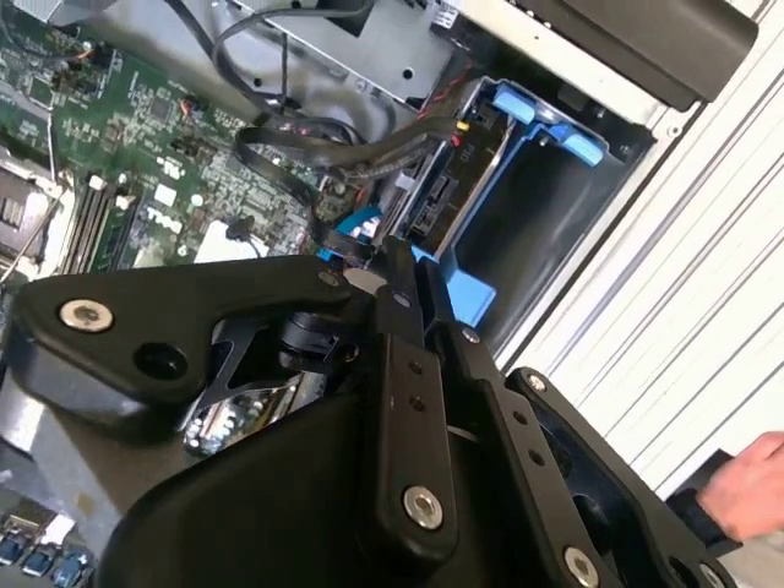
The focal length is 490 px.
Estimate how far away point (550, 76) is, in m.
0.190
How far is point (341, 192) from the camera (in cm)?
33.8
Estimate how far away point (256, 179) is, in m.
0.338
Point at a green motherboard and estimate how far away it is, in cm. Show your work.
Location: (151, 143)
Opposite edges: (87, 240), (178, 85)
Span in pixels = sqrt((178 - 87)^2 + (240 - 85)^2) = 180 px
Physical span ≈ 12.6 cm
Depth = focal length * physical span / span in pixels = 490 * 12.6 / 180 = 34.3 cm
